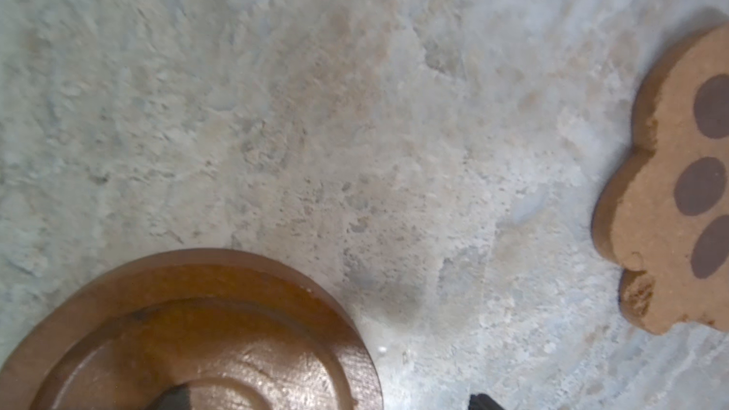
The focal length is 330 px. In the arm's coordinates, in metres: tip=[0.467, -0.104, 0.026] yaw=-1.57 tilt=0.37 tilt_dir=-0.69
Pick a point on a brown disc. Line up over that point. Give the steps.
Brown disc: at (210, 318)
Spot straight below the gripper: (327, 380)
Offset right in the picture ≈ -0.033 m
Offset up in the picture ≈ 0.024 m
Picture right, in the arm's axes = (cos(yaw), sin(yaw)) = (cos(-1.57), sin(-1.57)) = (0.001, -1.000)
Picture up, in the arm's axes = (-sin(yaw), cos(yaw)) = (1.000, 0.001)
Move = offset right × picture right + offset up × picture up = -0.033 × (0.001, -1.000) + 0.024 × (1.000, 0.001) = (0.024, 0.033) m
New position = tip + move = (0.467, -0.104) + (0.024, 0.033) = (0.491, -0.071) m
Length of the move = √(0.024² + 0.033²) = 0.041 m
Lined up before moving (within 0.02 m)? 0.041 ≥ 0.02, so no
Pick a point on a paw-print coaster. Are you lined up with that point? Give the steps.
Paw-print coaster: at (701, 217)
Spot straight below the gripper: (327, 380)
Offset right in the picture ≈ 0.143 m
Offset up in the picture ≈ 0.042 m
Picture right, in the arm's axes = (cos(yaw), sin(yaw)) = (cos(-1.57), sin(-1.57)) = (0.001, -1.000)
Picture up, in the arm's axes = (-sin(yaw), cos(yaw)) = (1.000, 0.001)
Move = offset right × picture right + offset up × picture up = 0.143 × (0.001, -1.000) + 0.042 × (1.000, 0.001) = (0.042, -0.143) m
New position = tip + move = (0.467, -0.104) + (0.042, -0.143) = (0.509, -0.247) m
Length of the move = √(0.042² + (-0.143)²) = 0.149 m
Lined up (within 0.02 m)? 0.149 ≥ 0.02, so no
